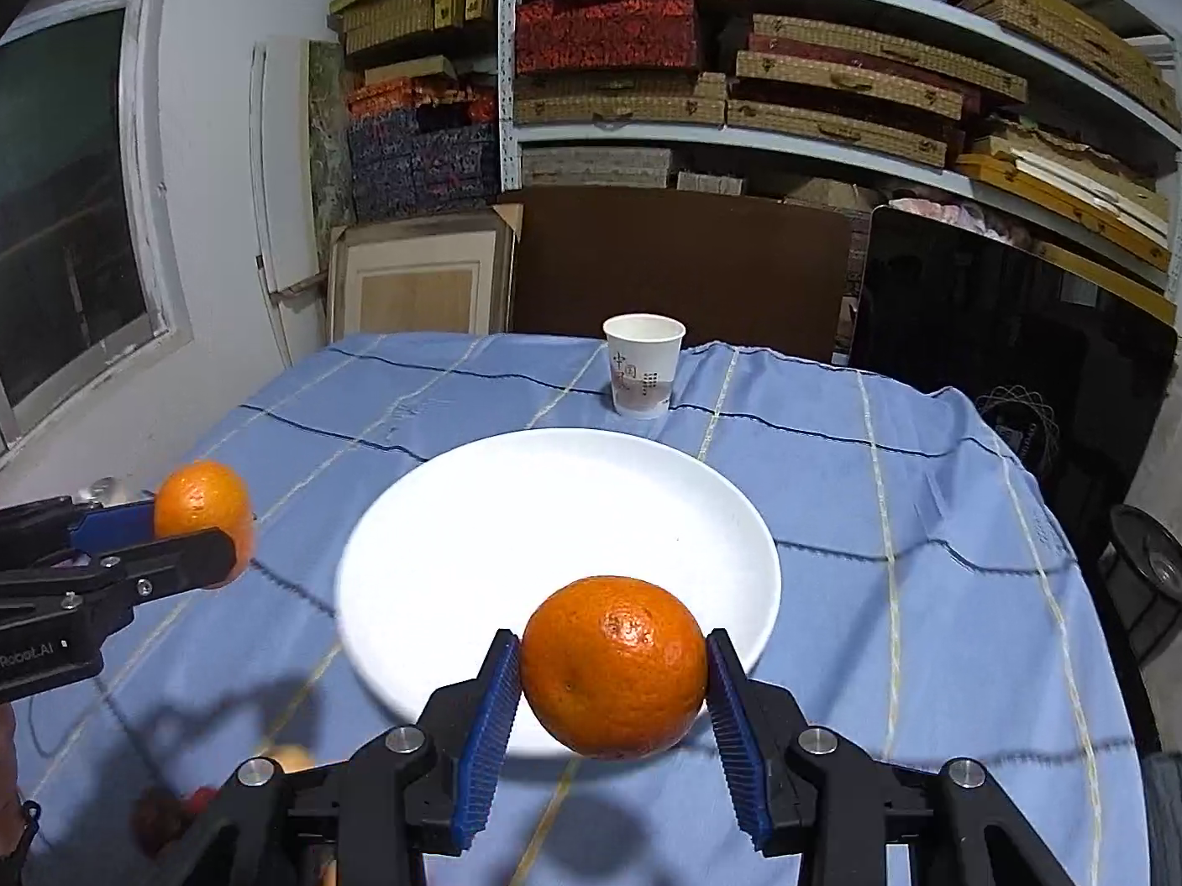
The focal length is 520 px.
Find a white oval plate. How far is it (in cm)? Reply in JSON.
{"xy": [501, 521], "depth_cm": 35.0}
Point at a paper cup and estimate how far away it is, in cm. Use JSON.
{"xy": [645, 343], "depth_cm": 42.1}
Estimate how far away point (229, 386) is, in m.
1.15
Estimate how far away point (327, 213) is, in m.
1.26
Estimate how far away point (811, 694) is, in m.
0.25
